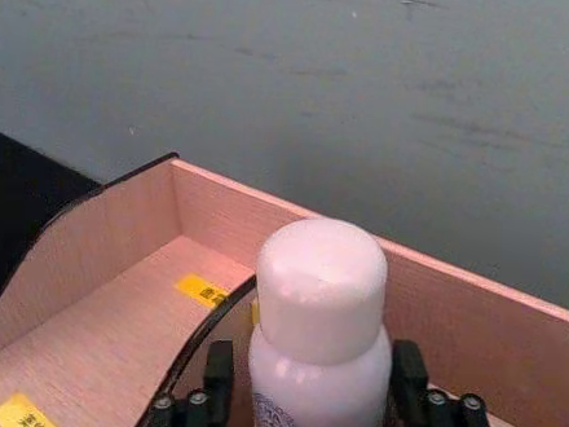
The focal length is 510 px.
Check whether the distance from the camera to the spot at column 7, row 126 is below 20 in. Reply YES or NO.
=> NO
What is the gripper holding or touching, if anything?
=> A white bottle with a rounded cap
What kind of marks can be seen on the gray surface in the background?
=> It has faint dark scuffs and smudges.
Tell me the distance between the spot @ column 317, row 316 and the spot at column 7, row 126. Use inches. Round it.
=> A straight line from the spot @ column 317, row 316 to the spot at column 7, row 126 would be 27 in long.
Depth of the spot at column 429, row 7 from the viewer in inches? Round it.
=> The spot at column 429, row 7 has a depth from the camera of 10 in.
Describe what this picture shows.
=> A white capped bottle sits between two black gripper fingers over a light wooden tray with dividers and yellow labels, with a scuffed gray surface behind it.
